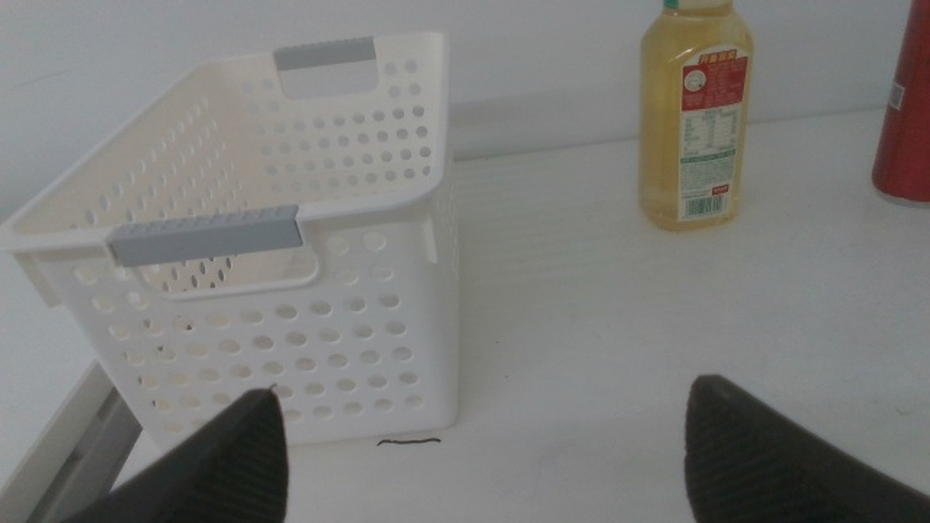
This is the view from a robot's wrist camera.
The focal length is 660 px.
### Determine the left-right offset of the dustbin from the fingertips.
5.1 cm left

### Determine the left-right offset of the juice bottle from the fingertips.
14.1 cm right

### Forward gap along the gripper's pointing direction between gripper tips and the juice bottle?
~30.9 cm

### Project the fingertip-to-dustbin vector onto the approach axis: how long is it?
~14.3 cm

